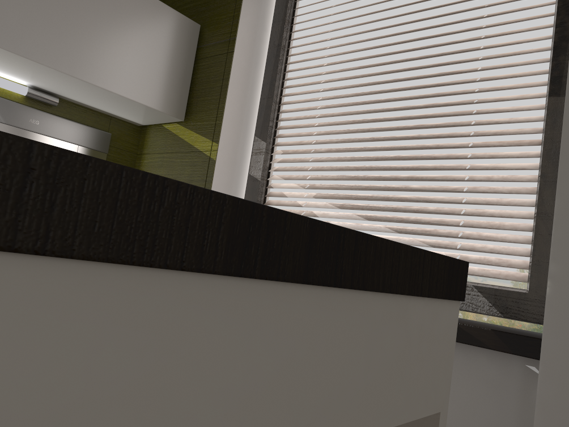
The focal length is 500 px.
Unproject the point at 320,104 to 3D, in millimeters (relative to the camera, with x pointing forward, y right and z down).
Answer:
(10778, 772, -2333)

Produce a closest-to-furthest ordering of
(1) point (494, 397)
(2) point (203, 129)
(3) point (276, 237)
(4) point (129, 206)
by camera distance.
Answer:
(4) point (129, 206), (3) point (276, 237), (1) point (494, 397), (2) point (203, 129)

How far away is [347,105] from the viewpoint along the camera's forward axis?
1868mm

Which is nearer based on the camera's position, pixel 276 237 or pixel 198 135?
pixel 276 237

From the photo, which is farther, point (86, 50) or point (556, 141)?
point (86, 50)

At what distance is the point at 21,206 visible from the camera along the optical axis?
0.76 feet

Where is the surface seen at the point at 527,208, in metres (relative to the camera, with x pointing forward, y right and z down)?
(11.54, 5.59, -0.10)

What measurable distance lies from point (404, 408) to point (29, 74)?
1792mm

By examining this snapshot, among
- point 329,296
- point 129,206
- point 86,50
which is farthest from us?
point 86,50

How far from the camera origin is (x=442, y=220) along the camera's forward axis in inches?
61.8

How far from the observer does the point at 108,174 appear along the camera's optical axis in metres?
0.27

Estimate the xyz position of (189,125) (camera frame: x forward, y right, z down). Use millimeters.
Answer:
(2141, -404, -376)

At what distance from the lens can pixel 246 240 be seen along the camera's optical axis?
349mm

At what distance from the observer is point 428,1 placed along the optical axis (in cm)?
1143

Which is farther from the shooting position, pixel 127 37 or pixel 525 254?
pixel 127 37

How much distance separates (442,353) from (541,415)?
57 cm

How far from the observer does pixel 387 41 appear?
1118 centimetres

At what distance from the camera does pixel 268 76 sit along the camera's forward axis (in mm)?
2113

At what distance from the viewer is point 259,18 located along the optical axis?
2143mm

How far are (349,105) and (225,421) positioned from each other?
5.34ft

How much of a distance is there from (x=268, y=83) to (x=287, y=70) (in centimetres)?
10

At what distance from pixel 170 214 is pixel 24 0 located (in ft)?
5.54

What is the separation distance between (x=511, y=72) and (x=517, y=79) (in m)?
0.21
